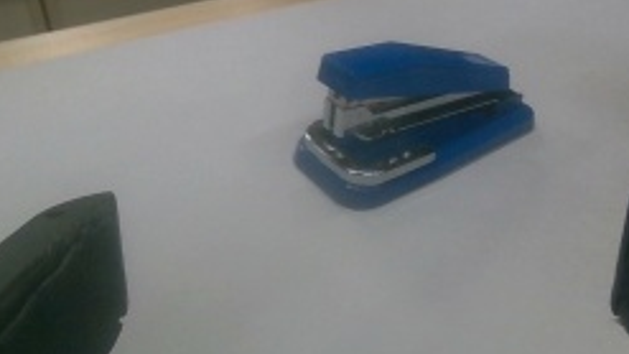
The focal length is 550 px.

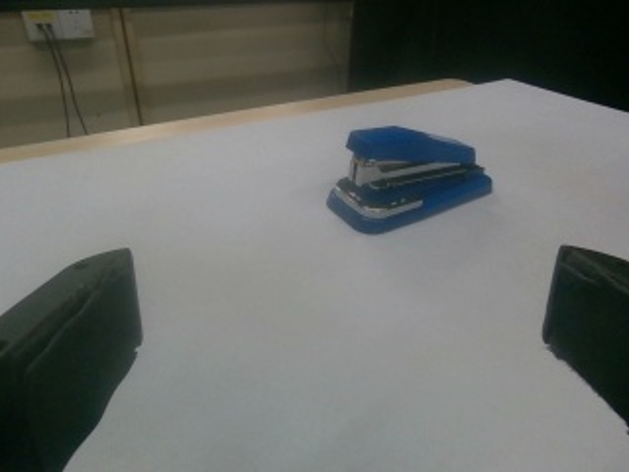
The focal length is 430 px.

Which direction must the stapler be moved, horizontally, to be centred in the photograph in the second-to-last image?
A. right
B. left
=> B.
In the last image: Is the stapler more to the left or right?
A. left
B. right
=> B.
